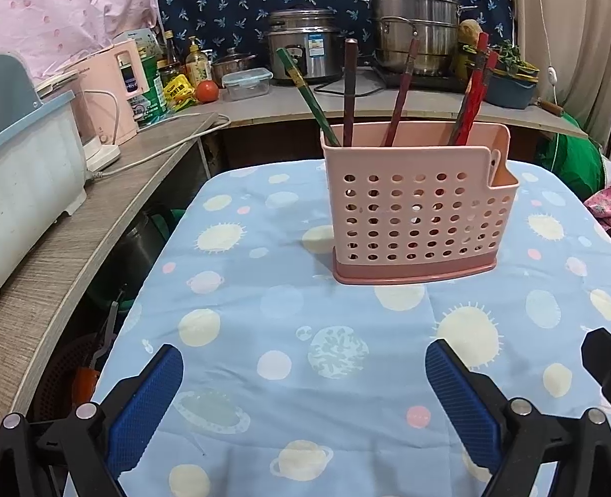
Q: the depth at the spot at pixel (144, 171)? Answer in a sentence.
A: I'd say 17.5 inches.
Q: Has the spot at pixel (437, 458) got more than 4 inches of space between it and the camera? Write 1 for yes and 0 for no.
A: 1
Q: The spot at pixel (458, 353) to the spot at pixel (248, 27), how far? Tell me briefly.
A: Approximately 50.2 inches.
Q: Tell me how far into the scene the spot at pixel (243, 372) sits, measured from the camera. Answer in a sentence.
A: The camera is 9.7 inches from the spot at pixel (243, 372).
Q: depth from camera for the spot at pixel (406, 88)
Answer in a sentence.
A: It's 9.5 inches away.
Q: what depth is the spot at pixel (458, 353) at
Tell me briefly.
A: 9.1 inches or so.
Q: depth from camera for the spot at pixel (248, 27)
Tell me briefly.
A: Roughly 38.7 inches.
